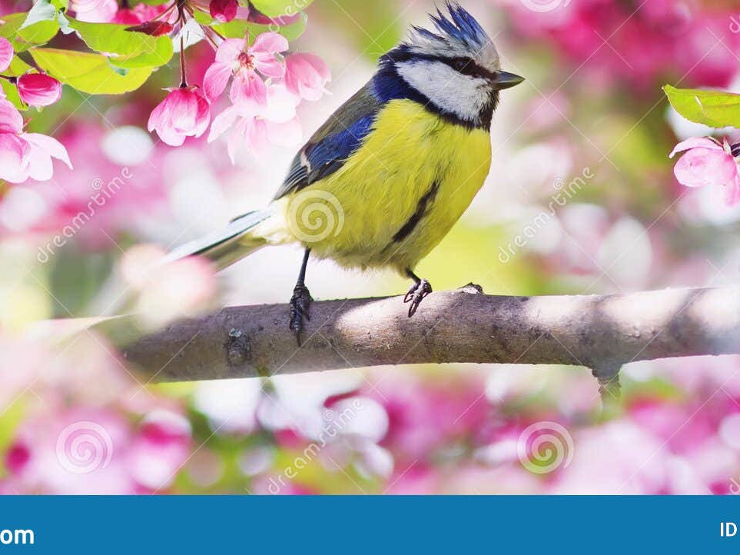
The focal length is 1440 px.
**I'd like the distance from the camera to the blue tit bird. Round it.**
42 cm

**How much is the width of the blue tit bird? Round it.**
5 cm

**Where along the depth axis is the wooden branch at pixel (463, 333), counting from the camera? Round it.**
37 cm

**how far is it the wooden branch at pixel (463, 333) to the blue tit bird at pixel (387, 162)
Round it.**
7 cm

